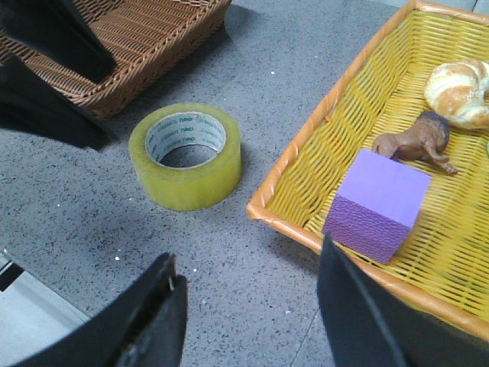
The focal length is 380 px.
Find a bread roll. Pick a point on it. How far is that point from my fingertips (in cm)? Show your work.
Where the fingertips would meet: at (251, 278), depth ~ 11.7 cm
Bread roll: at (457, 84), depth ~ 40.6 cm
Forward = object depth - fingertip depth = 40.6 - 11.7 = 28.9 cm
Right of the fingertips ~ 22.7 cm
Down from the fingertips ~ -12.8 cm
Total distance = sqrt(forward**2 + right**2 + down**2) = sqrt(28.9**2 + 22.7**2 + (-12.8)**2) = 38.9 cm
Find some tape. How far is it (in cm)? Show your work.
Location: (194, 187)
Edge pixels: (132, 158), (240, 155)
Size in the image = sqrt((240 - 132)**2 + (158 - 155)**2) = 108 px
Real size ~ 10.4 cm
Distance from the camera = focal length * real size / size in the image = 380 * 10.4 / 108 = 36.6 cm
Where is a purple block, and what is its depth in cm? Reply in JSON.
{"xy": [372, 215], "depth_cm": 28.9}
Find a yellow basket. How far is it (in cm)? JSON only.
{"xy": [438, 271], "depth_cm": 32.0}
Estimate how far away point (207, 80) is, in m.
0.52
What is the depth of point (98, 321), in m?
0.08
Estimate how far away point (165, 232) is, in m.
0.36
